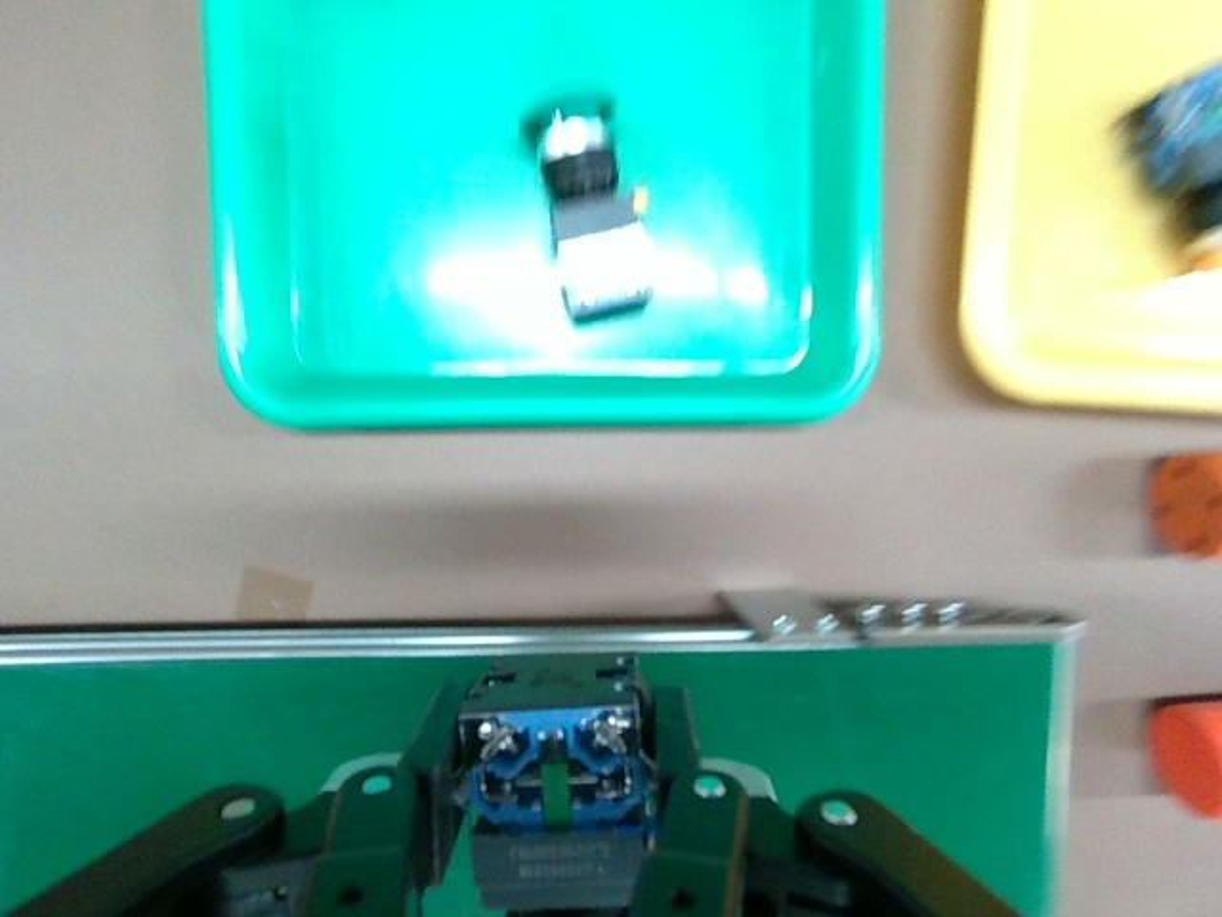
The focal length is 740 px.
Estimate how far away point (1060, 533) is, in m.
0.33
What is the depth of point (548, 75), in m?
0.30
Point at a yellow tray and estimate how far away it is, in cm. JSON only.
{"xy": [1079, 314], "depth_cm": 31.6}
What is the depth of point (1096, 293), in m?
0.32
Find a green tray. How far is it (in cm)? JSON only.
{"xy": [388, 291], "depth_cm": 30.0}
